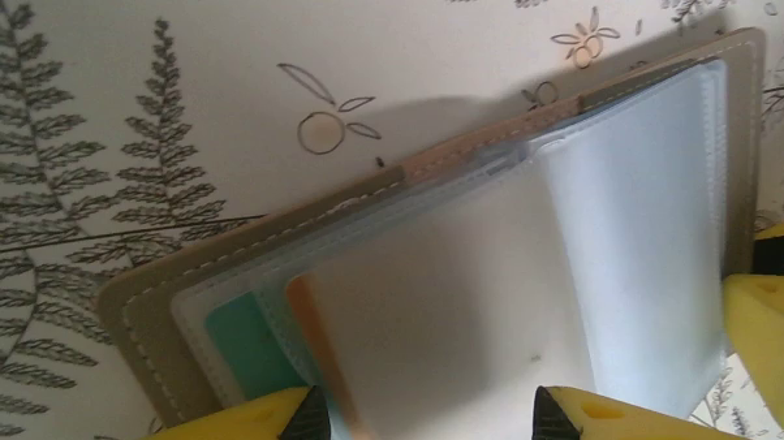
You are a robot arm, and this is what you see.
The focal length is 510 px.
The sideways and vertical offset from the gripper's axis to the teal card near (241, 348) is 3 cm to the left and 1 cm up.
From the end effector fingertips to the tan-orange card near (341, 346) it is 2 cm.
